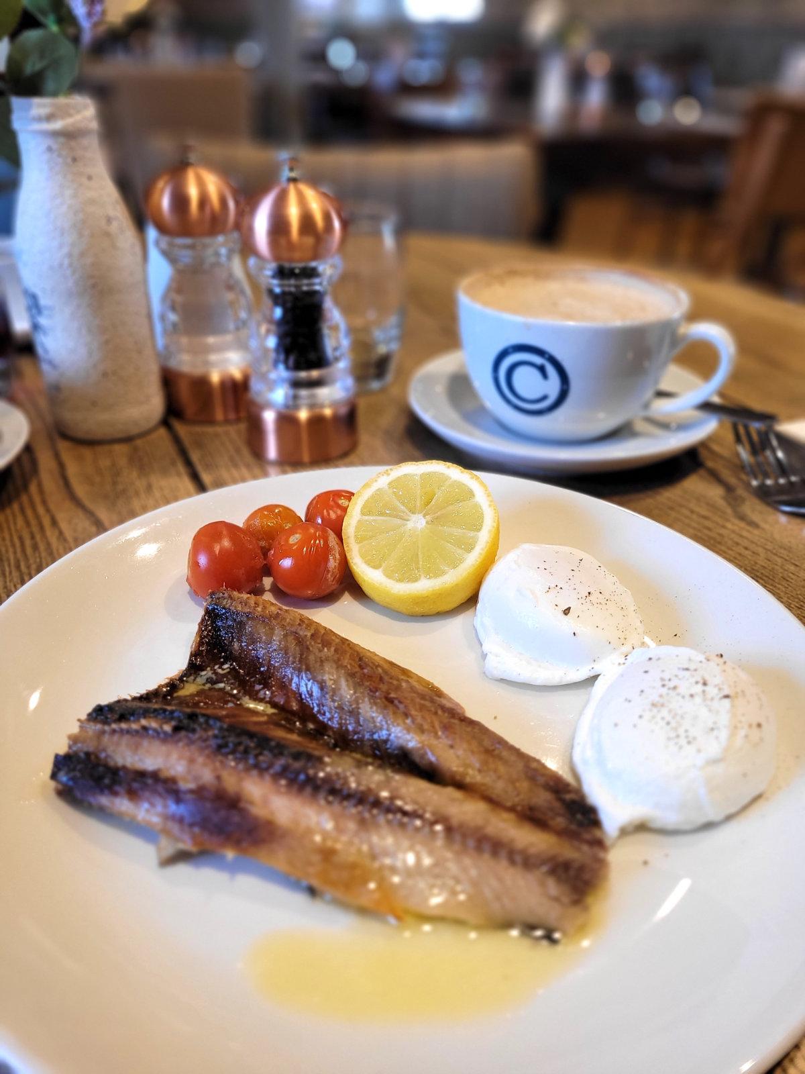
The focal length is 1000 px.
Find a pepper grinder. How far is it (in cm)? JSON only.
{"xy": [298, 325], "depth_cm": 50.2}
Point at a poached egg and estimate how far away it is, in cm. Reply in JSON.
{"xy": [674, 740], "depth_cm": 33.8}
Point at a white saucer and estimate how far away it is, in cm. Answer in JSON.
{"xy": [526, 456], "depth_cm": 48.5}
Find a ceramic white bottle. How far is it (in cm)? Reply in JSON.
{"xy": [83, 277], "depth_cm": 48.4}
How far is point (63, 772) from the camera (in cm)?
33.8
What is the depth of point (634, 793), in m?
0.332
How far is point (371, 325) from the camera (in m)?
0.621
